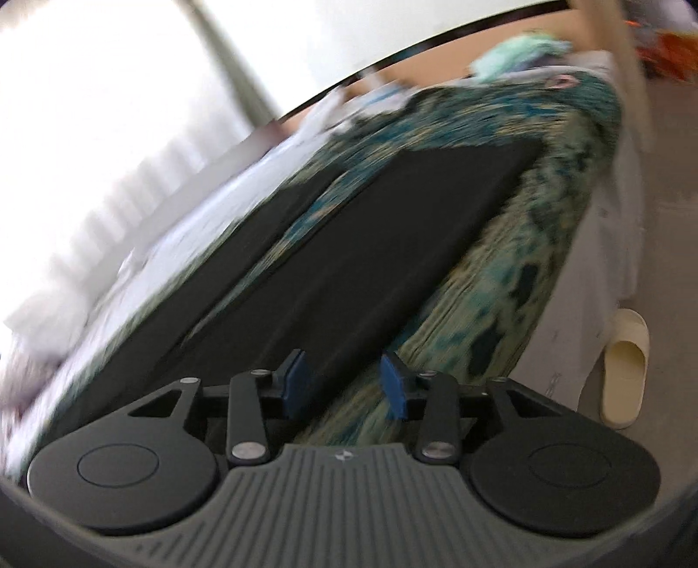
Find out if pixel (139,248) is farther than 70 centimeters from the camera
Answer yes or no.
yes
How far does the camera sit from pixel (571,108)? Measure in centimetres. Number only.
30
Would pixel (523,327) be more than 10 centimeters from the camera in this shot? Answer yes or no.
yes
